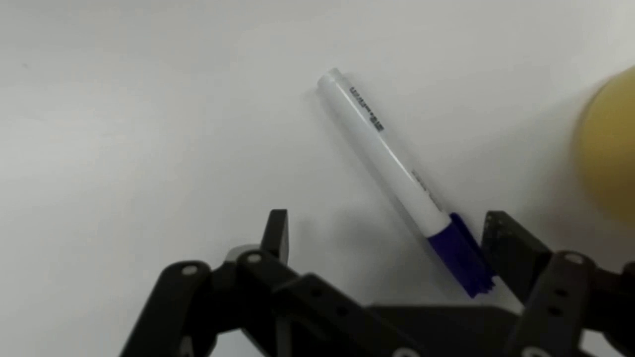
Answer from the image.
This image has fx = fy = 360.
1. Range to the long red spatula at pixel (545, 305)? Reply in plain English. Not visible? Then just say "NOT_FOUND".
NOT_FOUND
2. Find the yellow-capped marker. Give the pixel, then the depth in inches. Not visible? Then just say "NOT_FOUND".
NOT_FOUND
